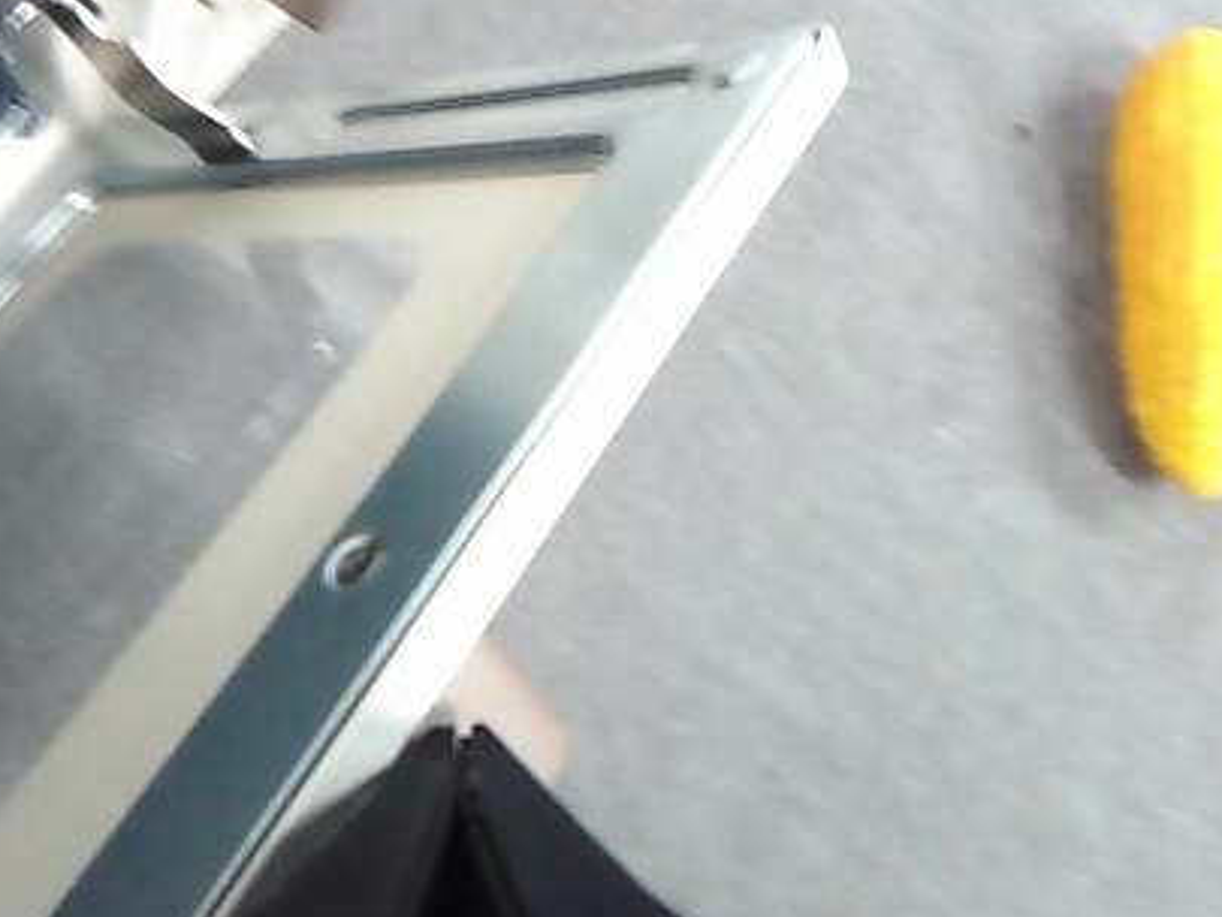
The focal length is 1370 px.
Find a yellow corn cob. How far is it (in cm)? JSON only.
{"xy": [1211, 257], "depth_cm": 34.7}
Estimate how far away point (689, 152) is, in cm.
15.6
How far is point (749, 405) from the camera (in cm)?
33.9
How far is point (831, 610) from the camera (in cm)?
32.8
